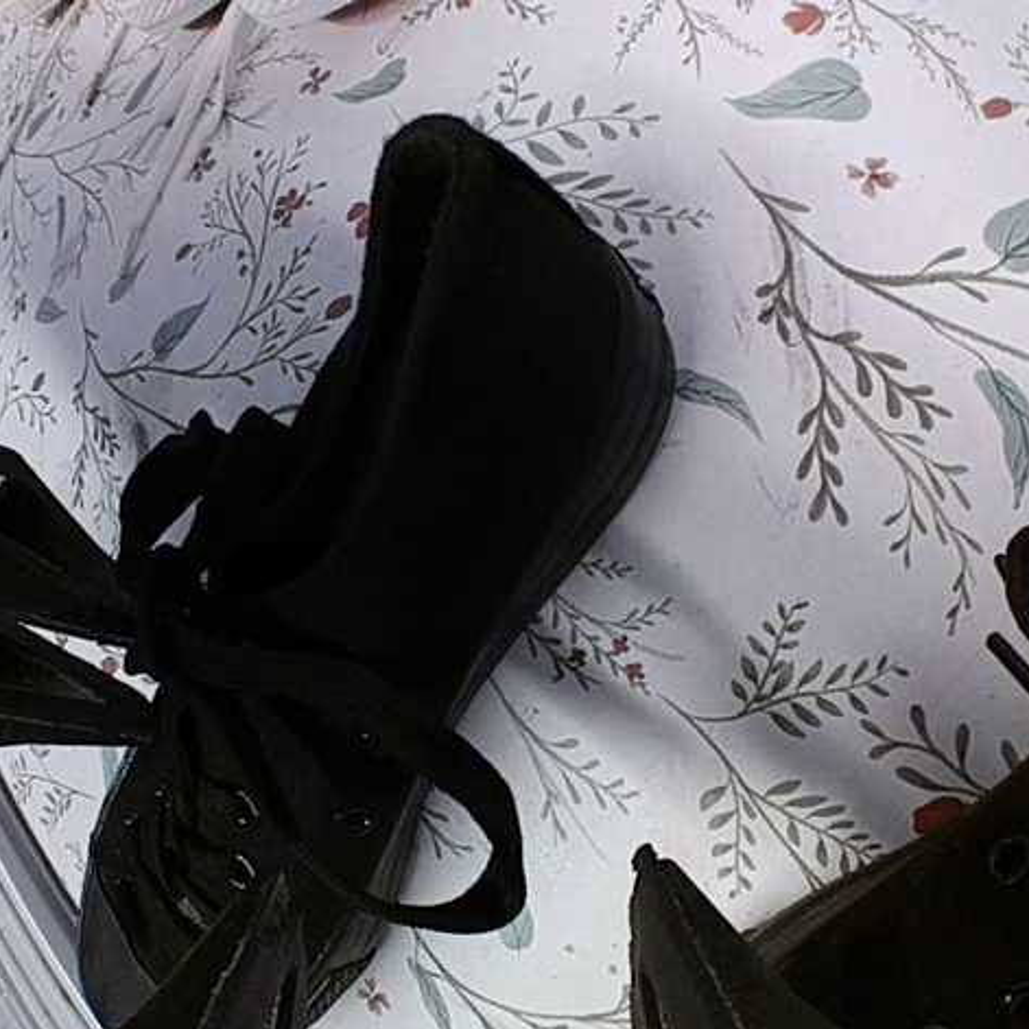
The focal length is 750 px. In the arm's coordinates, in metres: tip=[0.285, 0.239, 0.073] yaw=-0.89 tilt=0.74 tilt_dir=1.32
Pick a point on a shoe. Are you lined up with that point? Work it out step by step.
Shoe: pixel (372, 547)
Spot straight below the gripper: (615, 794)
Gap right in the image ≈ -0.022 m
Gap up in the image ≈ 0.051 m
Image right, in the arm's axes = (cos(yaw), sin(yaw)) = (cos(-0.89), sin(-0.89)) = (0.629, -0.777)
Image up, in the arm's axes = (-sin(yaw), cos(yaw)) = (0.777, 0.629)
Move = gap right * image right + gap up * image up = -0.022 * (0.629, -0.777) + 0.051 * (0.777, 0.629) = (0.026, 0.049) m
Target = tip + move = (0.285, 0.239) + (0.026, 0.049) = (0.311, 0.288) m
Length of the move = sqrt(0.026^2 + 0.049^2) = 0.055 m
Lined up (within 0.02 m)? 0.055 >= 0.02, so no
